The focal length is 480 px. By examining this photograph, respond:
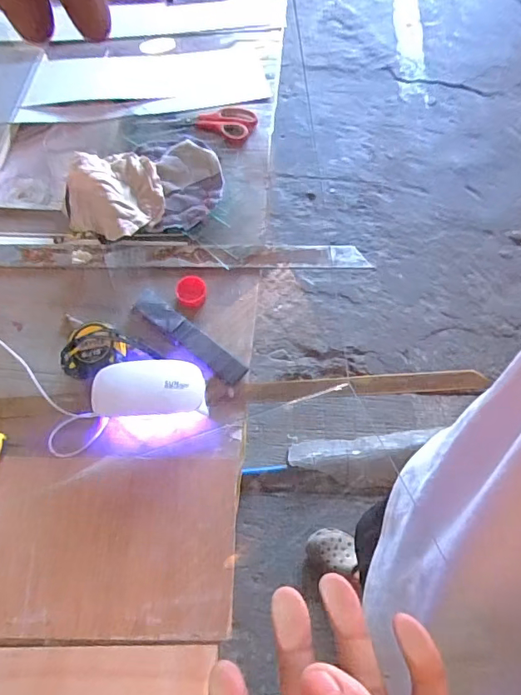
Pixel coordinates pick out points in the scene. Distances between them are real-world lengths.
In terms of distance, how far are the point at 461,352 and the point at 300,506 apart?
0.691 m

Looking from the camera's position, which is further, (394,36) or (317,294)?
(394,36)

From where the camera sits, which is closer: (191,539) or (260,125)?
(191,539)

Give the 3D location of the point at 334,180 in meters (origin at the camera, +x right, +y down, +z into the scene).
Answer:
(0.275, -0.624, 1.799)

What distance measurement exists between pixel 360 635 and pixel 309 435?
1.146 m

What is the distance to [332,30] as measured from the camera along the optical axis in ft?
7.398

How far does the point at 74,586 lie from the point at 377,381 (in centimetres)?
41.2

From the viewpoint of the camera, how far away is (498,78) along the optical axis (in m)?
2.074

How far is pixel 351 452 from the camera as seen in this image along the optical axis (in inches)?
51.14

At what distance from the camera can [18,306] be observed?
0.656m

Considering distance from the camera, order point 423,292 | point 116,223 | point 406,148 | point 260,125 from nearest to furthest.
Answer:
point 116,223 → point 260,125 → point 423,292 → point 406,148

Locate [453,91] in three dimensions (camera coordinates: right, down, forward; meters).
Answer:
(0.807, -1.072, 2.016)

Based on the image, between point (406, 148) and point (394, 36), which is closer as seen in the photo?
point (406, 148)

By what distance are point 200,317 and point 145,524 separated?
26.5 cm

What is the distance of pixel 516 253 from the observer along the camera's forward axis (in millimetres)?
1626

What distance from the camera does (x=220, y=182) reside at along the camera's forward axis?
0.724m

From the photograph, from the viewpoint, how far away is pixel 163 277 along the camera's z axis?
2.201 ft

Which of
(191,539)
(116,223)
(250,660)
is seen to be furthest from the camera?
(250,660)

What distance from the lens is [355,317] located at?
60.94 inches

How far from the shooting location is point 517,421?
0.989ft

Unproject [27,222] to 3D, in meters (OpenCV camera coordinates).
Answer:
(-0.349, -0.188, 0.722)

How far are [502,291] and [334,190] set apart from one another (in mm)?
684

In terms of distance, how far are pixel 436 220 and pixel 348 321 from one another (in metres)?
0.525
